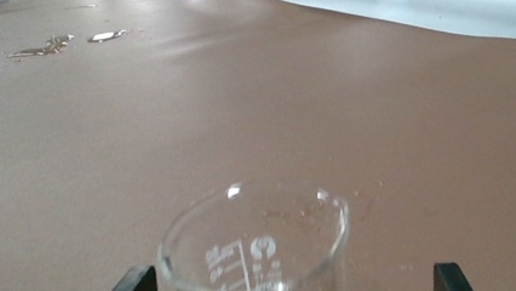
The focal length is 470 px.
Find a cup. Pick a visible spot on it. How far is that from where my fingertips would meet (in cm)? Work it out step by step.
Where the fingertips would meet: at (297, 269), depth: about 16.4 cm
Cup: at (251, 260), depth: about 19.8 cm
Ahead = object depth - fingertip depth = 19.8 - 16.4 = 3.4 cm
Right of the fingertips: about -2.2 cm
Down from the fingertips: about 0.9 cm
Distance = sqrt(ahead^2 + right^2 + down^2) = sqrt(3.4^2 + (-2.2)^2 + 0.9^2) = 4.1 cm
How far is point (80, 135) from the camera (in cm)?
33.5
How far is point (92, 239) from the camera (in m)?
0.220
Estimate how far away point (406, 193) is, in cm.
23.4
